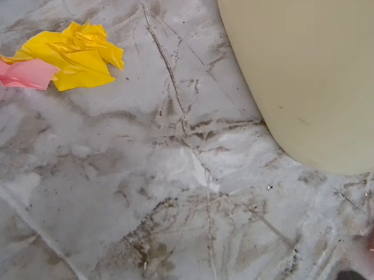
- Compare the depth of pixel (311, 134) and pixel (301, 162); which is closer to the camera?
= pixel (311, 134)
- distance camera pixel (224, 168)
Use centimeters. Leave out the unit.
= 24.4
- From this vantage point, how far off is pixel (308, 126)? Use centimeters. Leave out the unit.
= 21.2
